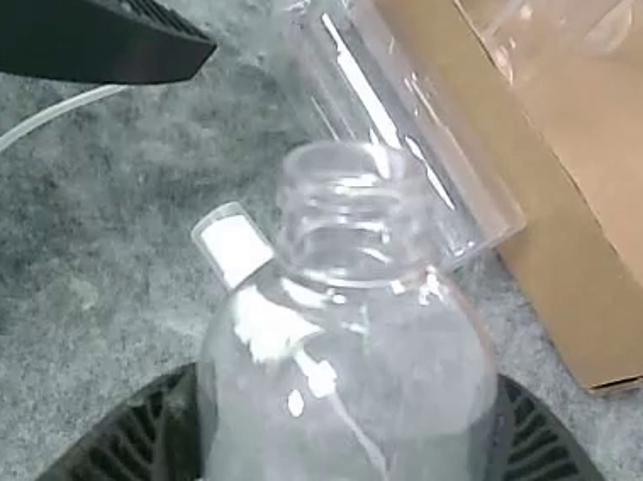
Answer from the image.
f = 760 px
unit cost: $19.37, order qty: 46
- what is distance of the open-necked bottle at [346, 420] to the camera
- The open-necked bottle at [346, 420] sits about 4.6 in away.
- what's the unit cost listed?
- The unit cost is $19.37.
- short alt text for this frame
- Clear open bottle at a robot gripper
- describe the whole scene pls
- A transparent bottle with an open threaded neck is in the foreground, with black ribbed gripper parts on either side of it. Behind it are a white-and-clear pump or sprayer piece with a thin tube, some clear plastic packaging and an open cardboard box. Everything is over a mottled grey surface, and a dark object pokes in at the top left.
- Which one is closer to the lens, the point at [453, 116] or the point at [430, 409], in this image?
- The point at [430, 409] is closest.
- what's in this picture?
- A clear, uncapped bottle held near black ribbed gripper fingers, with a cardboard box and clear plastic packaging on a mottled grey surface.
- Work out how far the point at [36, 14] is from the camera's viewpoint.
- About 5.4 in.
